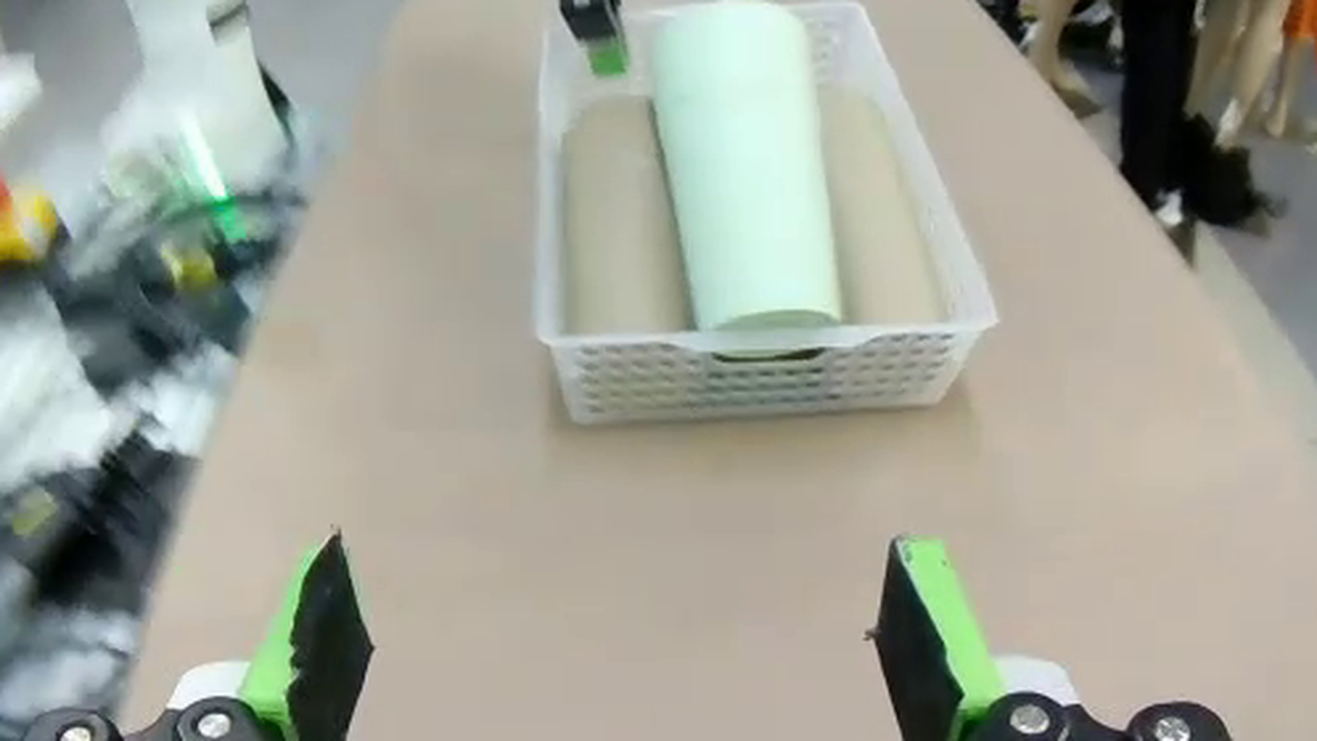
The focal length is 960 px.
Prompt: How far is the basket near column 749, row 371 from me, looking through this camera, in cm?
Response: Estimated at 43.9 centimetres.

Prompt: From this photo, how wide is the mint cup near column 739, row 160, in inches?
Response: That'd be about 2.9 inches.

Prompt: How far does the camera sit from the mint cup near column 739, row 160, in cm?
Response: 42.4 centimetres or so.

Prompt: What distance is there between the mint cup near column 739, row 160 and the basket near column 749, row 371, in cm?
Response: About 9.7 centimetres.

